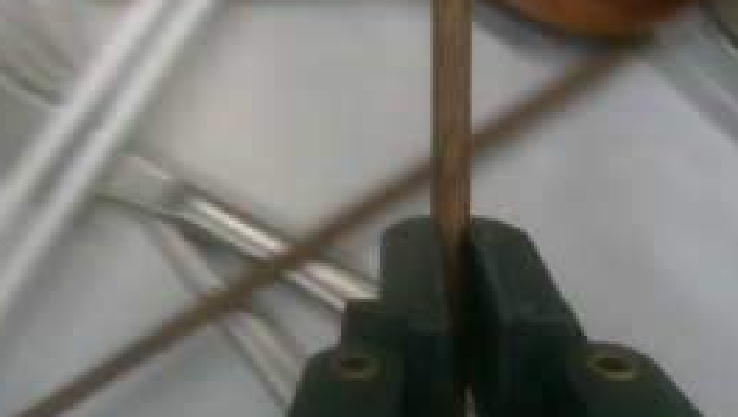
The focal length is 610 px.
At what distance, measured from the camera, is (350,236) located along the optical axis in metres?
0.168

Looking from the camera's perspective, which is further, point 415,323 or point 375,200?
point 375,200

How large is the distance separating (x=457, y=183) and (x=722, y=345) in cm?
11.9

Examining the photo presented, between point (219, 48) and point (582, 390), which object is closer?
point (582, 390)

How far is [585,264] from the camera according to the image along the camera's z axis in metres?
0.165

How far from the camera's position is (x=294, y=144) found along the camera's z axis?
173 mm

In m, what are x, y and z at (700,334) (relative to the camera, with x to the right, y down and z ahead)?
(0.091, 0.034, 0.161)

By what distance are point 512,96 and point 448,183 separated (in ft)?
0.322

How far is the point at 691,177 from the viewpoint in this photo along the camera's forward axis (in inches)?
6.67

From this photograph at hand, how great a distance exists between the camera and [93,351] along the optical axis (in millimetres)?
163

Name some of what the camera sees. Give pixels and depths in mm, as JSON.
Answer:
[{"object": "thin brown chopstick", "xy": [454, 54], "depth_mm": 85}]

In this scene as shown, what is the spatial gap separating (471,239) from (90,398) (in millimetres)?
123

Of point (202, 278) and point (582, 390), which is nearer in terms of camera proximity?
point (582, 390)

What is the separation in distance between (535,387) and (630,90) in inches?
5.20

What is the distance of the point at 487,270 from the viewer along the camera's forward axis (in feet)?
0.254

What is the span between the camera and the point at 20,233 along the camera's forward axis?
0.555 feet

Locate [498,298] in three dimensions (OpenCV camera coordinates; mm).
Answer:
(16, 11, 72)

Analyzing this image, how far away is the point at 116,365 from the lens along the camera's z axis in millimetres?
161
